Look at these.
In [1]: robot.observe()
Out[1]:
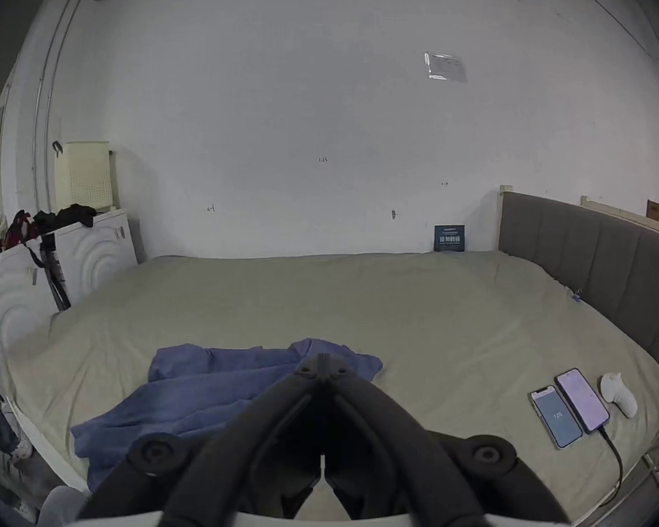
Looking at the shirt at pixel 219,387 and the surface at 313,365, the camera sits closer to the surface at 313,365.
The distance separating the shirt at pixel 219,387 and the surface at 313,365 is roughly 0.386 m.
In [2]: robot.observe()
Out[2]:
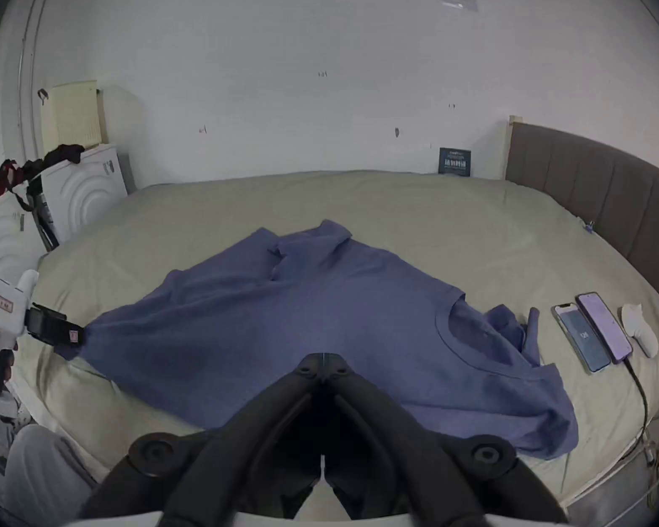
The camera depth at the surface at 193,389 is 0.196 m.
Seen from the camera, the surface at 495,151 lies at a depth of 0.966 m.
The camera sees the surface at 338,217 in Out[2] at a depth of 0.576 m.
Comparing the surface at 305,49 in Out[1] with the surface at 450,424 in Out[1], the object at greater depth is the surface at 305,49 in Out[1].
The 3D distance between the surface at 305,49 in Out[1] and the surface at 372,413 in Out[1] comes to 1.403 m.
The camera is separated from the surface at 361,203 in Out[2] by 0.648 m.
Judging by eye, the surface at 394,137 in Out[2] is 1.000 m from the camera.
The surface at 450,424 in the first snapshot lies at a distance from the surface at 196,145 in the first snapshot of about 1.530 m.
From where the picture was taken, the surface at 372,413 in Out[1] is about 0.066 m away.
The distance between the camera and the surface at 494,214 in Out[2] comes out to 0.561 m.
